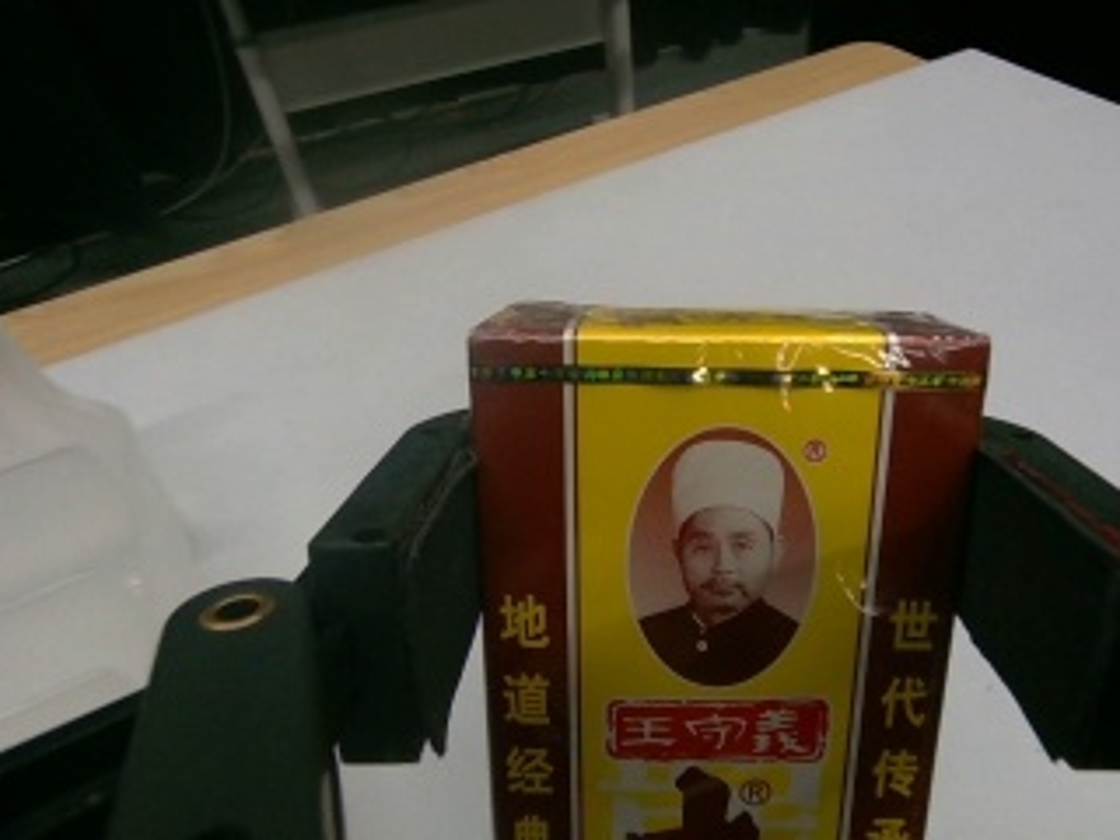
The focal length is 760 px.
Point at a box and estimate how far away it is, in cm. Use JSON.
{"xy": [726, 453], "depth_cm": 8.4}
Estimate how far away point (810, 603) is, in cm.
8.9
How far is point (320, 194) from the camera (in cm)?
154.7
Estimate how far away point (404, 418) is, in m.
0.295
